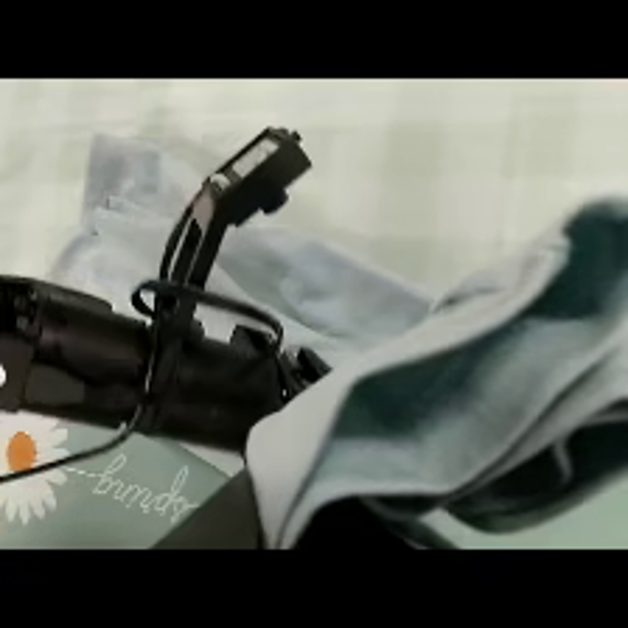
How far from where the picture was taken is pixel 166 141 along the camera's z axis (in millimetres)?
539

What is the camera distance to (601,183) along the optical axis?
38.3 centimetres

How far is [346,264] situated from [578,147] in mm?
158

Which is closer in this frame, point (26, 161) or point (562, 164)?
point (562, 164)

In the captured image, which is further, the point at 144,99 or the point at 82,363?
the point at 144,99

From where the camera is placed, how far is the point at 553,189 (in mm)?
395

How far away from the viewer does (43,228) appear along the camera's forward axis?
60.1 centimetres

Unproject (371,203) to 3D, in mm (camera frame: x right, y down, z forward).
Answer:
(69, -102, 450)

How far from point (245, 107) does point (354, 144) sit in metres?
0.101

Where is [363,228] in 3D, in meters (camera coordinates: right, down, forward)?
(0.063, -0.085, 0.451)

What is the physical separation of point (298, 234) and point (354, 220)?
0.042m

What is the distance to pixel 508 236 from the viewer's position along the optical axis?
0.406m

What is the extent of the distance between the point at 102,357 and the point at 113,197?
26.4 cm

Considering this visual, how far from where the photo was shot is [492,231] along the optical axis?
0.411 m

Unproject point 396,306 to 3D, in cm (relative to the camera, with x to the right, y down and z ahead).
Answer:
(8.2, -2.8, 42.5)

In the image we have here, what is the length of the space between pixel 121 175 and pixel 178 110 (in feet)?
0.243

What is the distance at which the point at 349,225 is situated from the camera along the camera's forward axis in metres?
0.456

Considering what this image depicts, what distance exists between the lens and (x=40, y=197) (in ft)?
1.990

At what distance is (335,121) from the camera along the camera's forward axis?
46.6 cm

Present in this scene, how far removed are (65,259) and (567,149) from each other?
16.26 inches

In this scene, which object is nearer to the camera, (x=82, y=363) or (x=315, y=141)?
(x=82, y=363)
